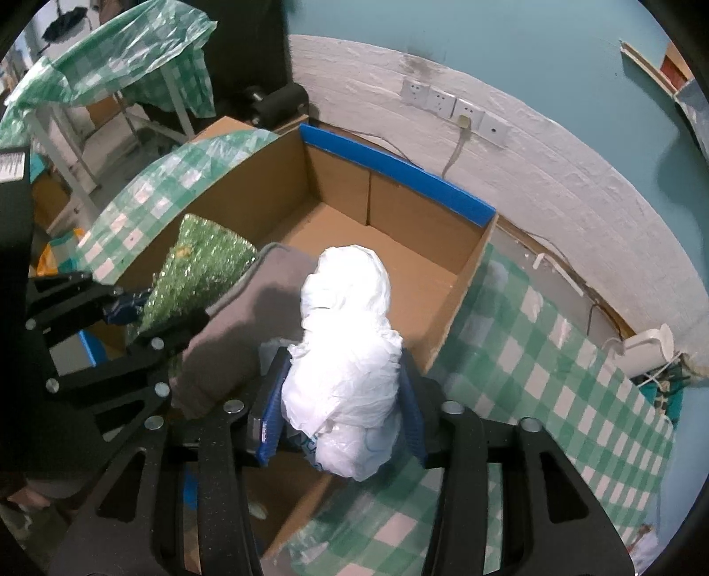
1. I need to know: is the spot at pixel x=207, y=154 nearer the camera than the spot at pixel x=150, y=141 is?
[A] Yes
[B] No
[A]
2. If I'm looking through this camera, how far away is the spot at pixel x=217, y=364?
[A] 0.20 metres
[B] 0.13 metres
[A]
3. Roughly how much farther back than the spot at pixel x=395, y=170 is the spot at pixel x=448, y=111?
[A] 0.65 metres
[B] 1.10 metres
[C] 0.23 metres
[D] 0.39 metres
[D]
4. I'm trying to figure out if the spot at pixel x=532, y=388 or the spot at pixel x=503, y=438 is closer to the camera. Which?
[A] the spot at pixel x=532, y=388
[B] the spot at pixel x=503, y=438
[B]
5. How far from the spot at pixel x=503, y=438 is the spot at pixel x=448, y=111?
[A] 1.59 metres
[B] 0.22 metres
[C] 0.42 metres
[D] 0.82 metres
[D]
